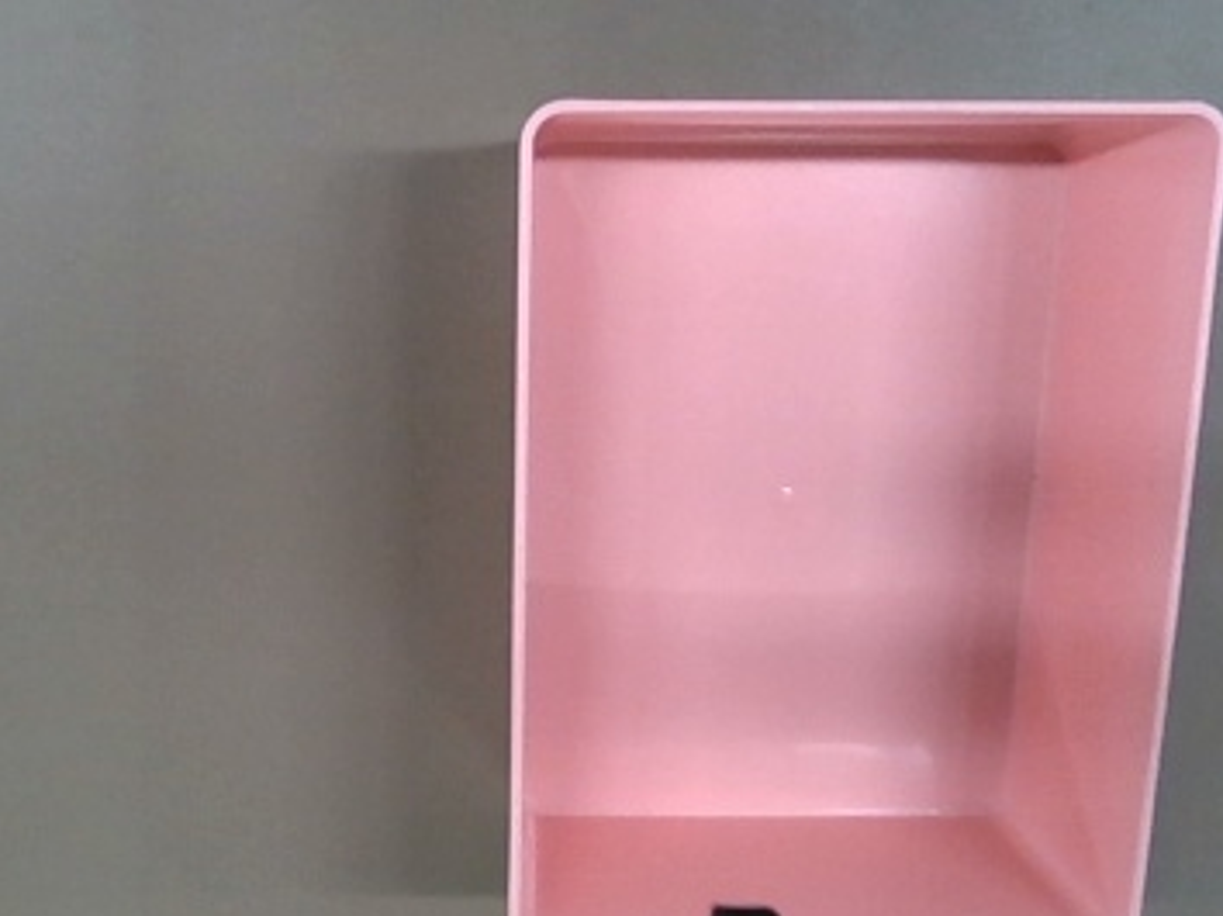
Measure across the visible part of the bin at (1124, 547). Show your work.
Physical size ≈ 25.3 cm
Opposite edges: (517, 527), (1183, 536)
Size in pixels = √((1183 - 517)² + (536 - 527)²) = 666 px
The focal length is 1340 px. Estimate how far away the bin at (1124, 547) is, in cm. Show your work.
Distance = focal length × physical size / size in pixels = 1340 × 25.3 / 666 = 50.9 cm
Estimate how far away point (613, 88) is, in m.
0.541
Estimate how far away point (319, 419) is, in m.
0.570
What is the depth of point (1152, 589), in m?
0.484
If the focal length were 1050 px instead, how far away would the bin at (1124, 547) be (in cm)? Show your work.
Distance = focal length × physical size / size in pixels = 1050 × 25.3 / 666 = 39.9 cm
